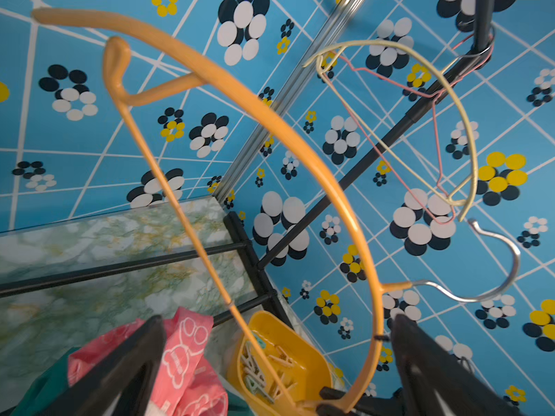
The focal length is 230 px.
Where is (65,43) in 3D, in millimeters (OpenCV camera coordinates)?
(-272, -197, 283)

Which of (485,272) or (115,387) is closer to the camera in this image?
(115,387)

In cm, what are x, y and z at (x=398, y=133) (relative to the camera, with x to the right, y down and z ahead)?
(23.6, -13.7, 45.6)

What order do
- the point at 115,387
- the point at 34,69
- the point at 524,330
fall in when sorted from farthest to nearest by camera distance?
1. the point at 524,330
2. the point at 34,69
3. the point at 115,387

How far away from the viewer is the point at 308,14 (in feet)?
1.658

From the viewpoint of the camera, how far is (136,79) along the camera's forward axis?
37.4cm

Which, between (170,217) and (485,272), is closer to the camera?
(485,272)

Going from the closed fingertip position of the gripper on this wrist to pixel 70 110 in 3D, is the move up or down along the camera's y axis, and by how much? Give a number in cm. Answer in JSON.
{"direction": "up", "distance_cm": 18.7}

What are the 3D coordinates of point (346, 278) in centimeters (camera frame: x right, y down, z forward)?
(19.5, 18.4, 67.0)

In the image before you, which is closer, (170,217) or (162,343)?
(162,343)

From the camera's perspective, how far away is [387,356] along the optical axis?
636 millimetres

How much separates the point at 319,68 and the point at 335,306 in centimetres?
61.8

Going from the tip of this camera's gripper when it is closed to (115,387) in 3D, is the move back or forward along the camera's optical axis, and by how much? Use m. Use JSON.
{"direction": "back", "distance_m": 0.027}

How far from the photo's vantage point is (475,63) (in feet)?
1.246

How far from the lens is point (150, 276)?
518 mm

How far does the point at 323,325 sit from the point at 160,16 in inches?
30.98

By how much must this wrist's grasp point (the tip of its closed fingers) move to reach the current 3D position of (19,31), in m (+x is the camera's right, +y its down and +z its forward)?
(-0.294, -0.234, 0.153)

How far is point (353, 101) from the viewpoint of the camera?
23.13 inches

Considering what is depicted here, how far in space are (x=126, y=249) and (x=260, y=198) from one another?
0.407m

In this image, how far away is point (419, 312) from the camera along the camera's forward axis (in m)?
0.582

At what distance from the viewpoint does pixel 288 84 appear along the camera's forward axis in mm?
641

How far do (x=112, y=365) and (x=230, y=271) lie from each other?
62.1cm

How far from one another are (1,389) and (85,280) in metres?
0.156

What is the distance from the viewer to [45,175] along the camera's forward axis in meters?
0.399

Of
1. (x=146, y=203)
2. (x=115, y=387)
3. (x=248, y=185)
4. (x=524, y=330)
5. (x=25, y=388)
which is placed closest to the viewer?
(x=115, y=387)

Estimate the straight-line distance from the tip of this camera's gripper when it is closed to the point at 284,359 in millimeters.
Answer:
589

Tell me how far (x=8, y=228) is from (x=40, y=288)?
0.146 m
